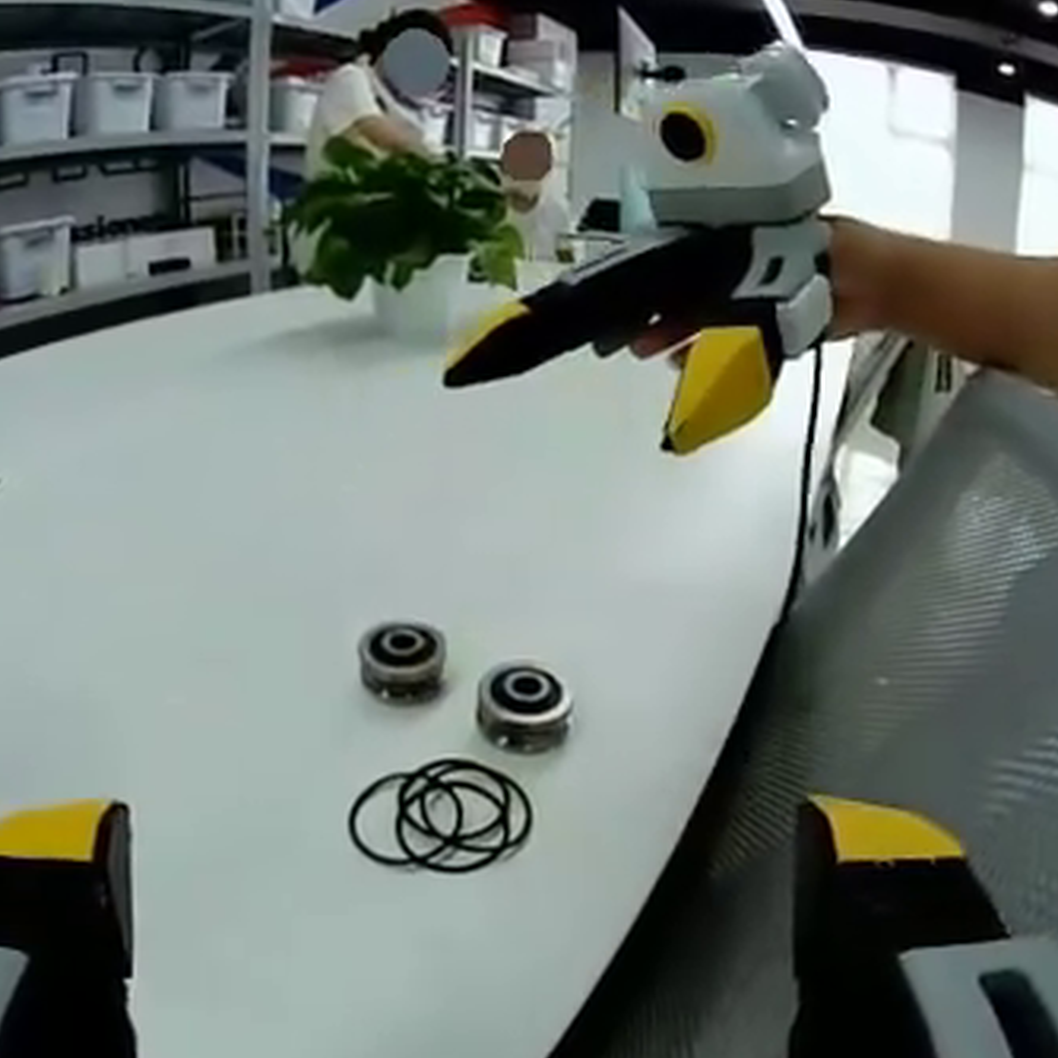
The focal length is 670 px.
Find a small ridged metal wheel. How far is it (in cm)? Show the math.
Location: (400, 654)
Edges: (359, 662), (445, 662)
Size in the image = 445 − 359 = 86 px
Physical size ≈ 3.9 cm
Depth = focal length × physical size ÷ size in the image = 670 × 3.9 ÷ 86 = 30.4 cm
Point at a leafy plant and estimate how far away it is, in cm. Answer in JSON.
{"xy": [381, 216], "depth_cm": 86.1}
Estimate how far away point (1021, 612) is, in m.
0.177
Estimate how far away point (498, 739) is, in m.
0.277
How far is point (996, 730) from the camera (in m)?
0.154
